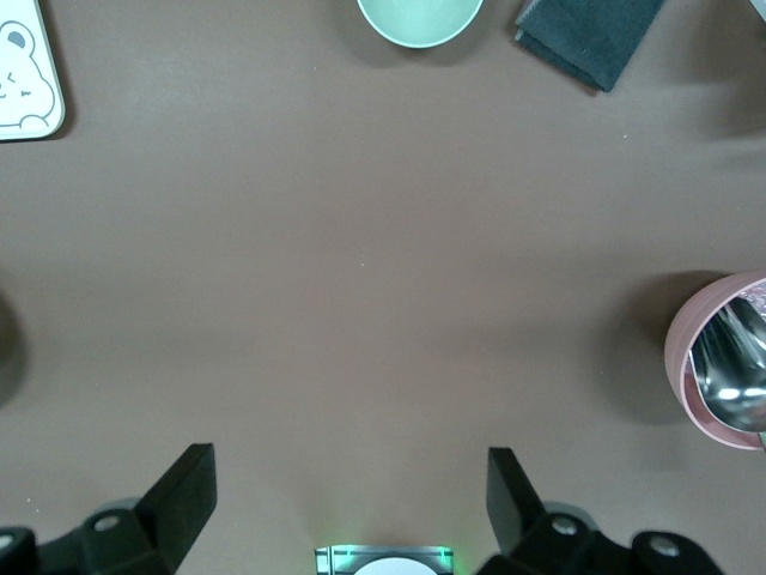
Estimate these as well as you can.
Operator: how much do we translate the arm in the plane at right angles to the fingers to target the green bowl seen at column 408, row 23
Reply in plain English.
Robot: Shift it 3.6 cm right and 28.6 cm up.
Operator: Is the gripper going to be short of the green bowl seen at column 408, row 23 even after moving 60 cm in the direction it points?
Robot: No
